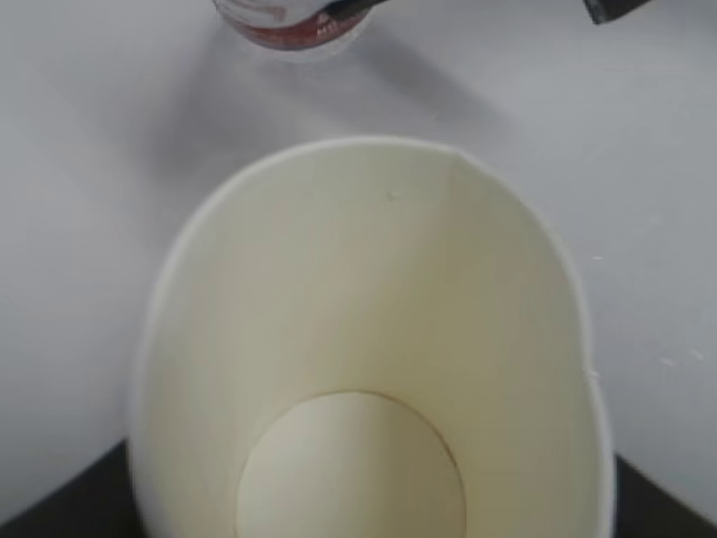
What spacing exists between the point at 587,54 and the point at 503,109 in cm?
6.7

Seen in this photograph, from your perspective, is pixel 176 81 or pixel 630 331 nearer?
pixel 630 331

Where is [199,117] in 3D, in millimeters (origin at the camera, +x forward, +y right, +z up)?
(274, -69, 66)

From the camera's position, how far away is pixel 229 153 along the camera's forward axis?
264 mm

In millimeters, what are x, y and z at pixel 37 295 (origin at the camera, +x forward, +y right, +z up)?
(220, -111, -9)

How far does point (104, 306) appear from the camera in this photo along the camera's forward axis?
220mm

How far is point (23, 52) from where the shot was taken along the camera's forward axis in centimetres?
29.0

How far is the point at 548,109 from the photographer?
0.294 m

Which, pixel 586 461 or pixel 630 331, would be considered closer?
pixel 586 461

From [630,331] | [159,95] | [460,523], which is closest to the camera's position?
[460,523]

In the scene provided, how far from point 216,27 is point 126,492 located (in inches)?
10.82

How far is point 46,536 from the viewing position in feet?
0.233

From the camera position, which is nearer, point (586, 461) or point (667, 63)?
point (586, 461)

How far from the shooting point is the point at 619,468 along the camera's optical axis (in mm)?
88

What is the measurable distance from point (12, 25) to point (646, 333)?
1.023 feet

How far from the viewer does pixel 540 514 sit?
0.333ft

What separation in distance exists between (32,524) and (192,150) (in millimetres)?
207

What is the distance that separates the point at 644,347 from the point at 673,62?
173 millimetres

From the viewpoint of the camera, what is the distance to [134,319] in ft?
0.713

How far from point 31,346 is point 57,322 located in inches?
0.41

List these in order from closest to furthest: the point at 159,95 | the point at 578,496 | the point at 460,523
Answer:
the point at 578,496 → the point at 460,523 → the point at 159,95

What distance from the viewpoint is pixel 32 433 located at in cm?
19.4

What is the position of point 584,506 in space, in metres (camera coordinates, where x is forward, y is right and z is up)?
(0.085, 0.030, -0.031)
